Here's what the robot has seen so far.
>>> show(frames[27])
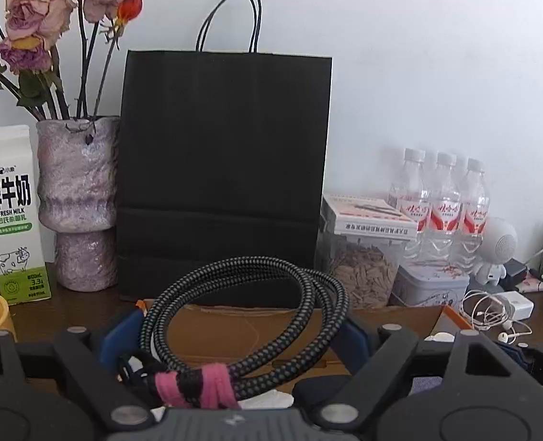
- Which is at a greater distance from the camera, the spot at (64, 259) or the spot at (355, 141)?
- The spot at (355, 141).
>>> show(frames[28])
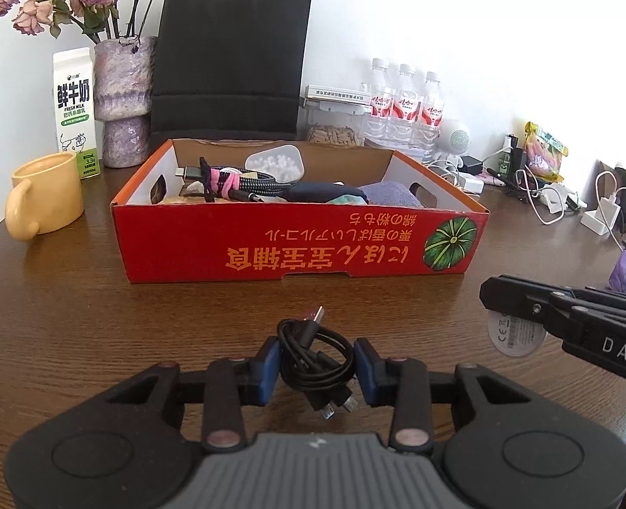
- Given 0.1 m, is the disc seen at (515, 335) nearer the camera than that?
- Nope.
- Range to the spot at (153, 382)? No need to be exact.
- Roughly 0.08 m.
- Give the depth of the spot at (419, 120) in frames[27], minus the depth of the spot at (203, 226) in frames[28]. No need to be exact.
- 0.31 m.
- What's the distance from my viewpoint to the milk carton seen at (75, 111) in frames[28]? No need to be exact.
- Roughly 0.38 m.
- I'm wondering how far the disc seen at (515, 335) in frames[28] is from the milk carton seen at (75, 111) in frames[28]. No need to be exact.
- Roughly 0.63 m.
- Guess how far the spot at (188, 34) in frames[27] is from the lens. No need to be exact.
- Roughly 0.47 m.
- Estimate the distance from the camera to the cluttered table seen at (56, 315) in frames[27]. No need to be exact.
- Roughly 0.38 m.
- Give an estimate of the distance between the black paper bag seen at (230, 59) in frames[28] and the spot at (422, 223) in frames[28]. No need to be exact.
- Roughly 0.42 m.
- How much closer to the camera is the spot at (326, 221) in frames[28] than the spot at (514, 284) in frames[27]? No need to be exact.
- 0.32 m.
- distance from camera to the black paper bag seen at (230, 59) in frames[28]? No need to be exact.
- Roughly 0.45 m.
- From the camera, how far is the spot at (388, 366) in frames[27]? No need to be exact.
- Roughly 0.08 m.
